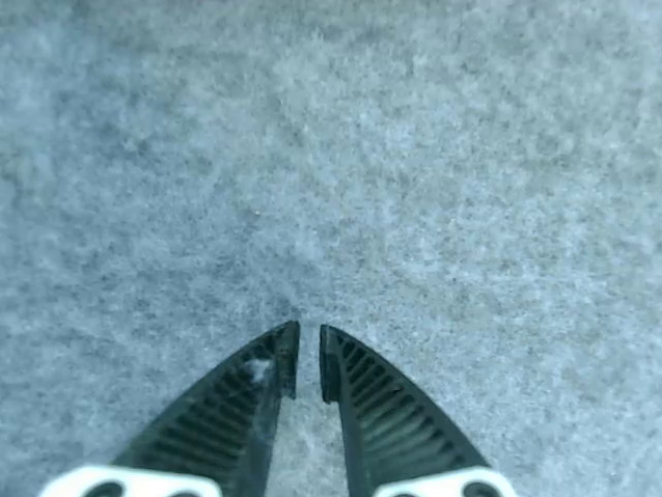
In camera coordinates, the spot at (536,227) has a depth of 5.6 inches.
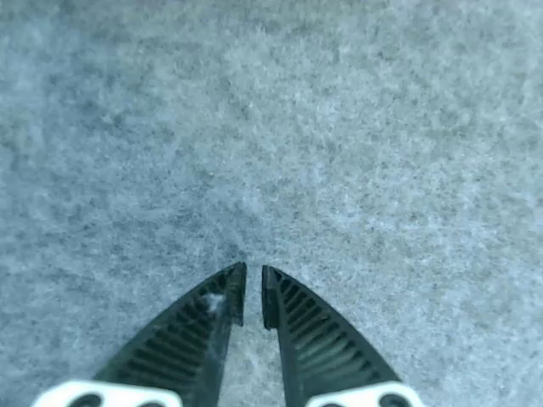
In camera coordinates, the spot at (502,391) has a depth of 5.4 inches.
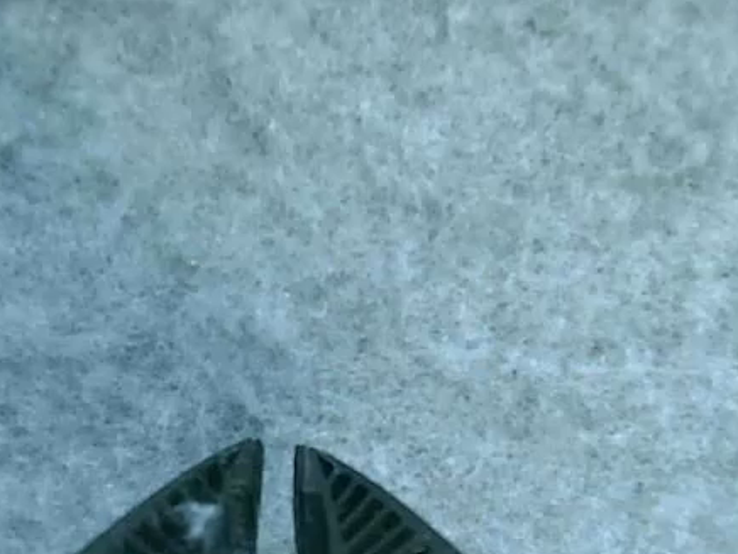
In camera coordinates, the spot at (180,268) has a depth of 5.3 inches.
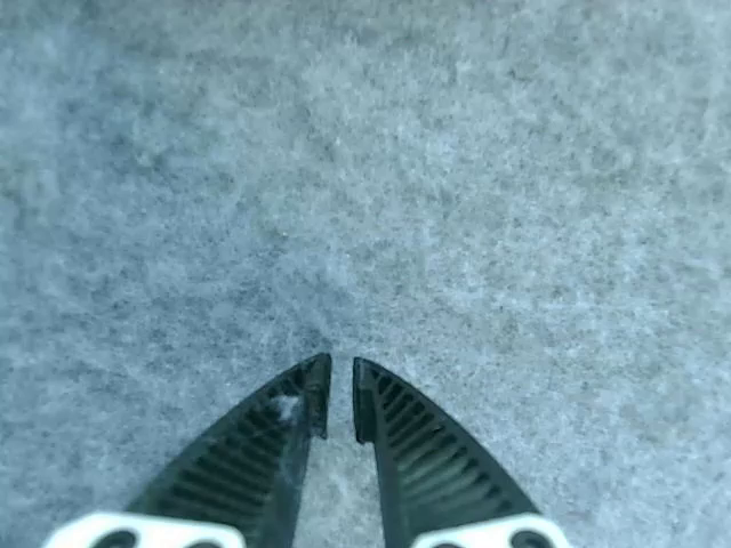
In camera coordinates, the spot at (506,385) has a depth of 5.4 inches.
